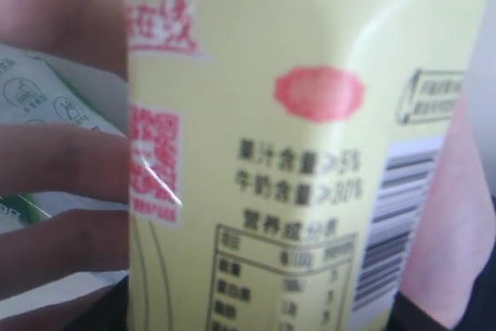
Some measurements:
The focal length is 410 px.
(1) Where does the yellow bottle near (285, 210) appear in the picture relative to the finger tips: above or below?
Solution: In the picture, the yellow bottle near (285, 210) is above the finger tips.
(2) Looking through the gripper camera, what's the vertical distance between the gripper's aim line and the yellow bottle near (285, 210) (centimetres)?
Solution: A correction of 4.6 centimeters up.
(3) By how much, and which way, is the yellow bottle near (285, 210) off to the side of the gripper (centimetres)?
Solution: Roughly 0.5 centimeters to the right for the yellow bottle near (285, 210).
